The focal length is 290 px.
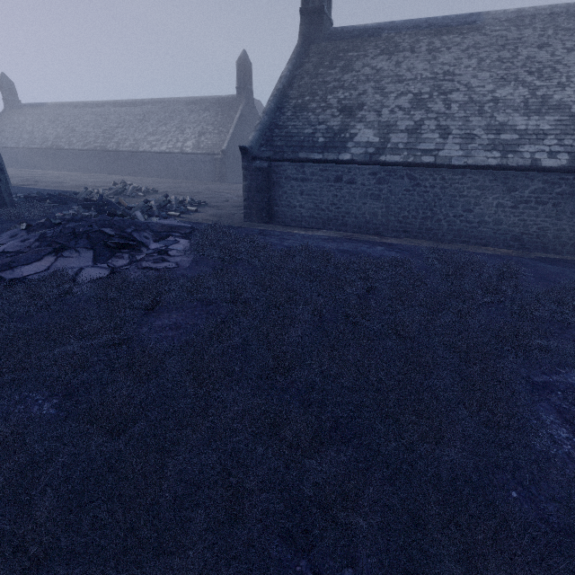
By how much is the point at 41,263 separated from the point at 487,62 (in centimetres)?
1738

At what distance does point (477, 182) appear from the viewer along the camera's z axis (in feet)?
33.9

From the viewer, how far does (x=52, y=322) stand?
4336mm

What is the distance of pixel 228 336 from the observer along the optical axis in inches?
190

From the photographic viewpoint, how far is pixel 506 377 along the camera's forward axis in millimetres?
3922

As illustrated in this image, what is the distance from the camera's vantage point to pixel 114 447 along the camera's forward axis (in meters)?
2.74

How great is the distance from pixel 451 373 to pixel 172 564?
12.4ft

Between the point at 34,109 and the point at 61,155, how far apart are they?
46.2ft

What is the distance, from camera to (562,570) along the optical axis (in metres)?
2.07

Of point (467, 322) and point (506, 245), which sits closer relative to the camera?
point (467, 322)

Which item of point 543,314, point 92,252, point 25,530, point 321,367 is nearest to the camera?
point 25,530

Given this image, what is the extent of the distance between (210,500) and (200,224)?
1221 cm

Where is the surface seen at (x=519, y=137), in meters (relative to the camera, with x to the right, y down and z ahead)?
(8.12, -5.23, 10.05)

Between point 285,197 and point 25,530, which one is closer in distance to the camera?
point 25,530

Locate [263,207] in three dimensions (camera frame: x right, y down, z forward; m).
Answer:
(-1.10, -3.66, 13.25)

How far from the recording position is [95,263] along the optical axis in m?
7.64

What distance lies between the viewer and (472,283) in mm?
6801

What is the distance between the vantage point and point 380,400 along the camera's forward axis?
3.58 m

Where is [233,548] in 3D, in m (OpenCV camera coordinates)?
(-0.43, 2.08, 2.29)

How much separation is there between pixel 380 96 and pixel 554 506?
1417 cm

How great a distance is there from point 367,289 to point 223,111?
3409 centimetres

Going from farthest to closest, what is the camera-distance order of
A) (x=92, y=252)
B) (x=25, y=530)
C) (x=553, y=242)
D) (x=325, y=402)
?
(x=553, y=242) → (x=92, y=252) → (x=325, y=402) → (x=25, y=530)

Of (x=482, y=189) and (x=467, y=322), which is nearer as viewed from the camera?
(x=467, y=322)
